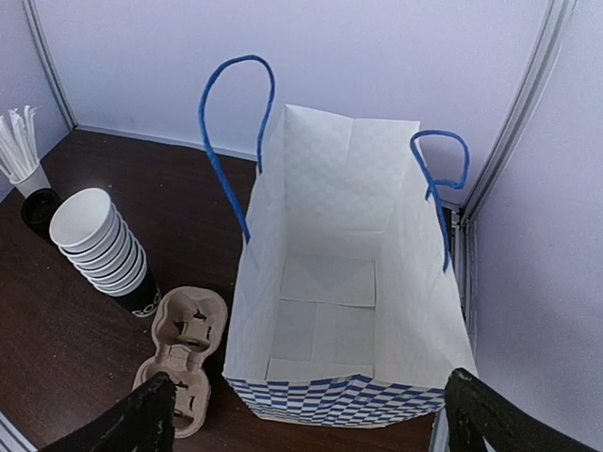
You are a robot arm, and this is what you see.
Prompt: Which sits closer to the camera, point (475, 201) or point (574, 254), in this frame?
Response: point (574, 254)

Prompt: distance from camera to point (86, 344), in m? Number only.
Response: 0.410

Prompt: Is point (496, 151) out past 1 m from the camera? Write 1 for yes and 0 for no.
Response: 0

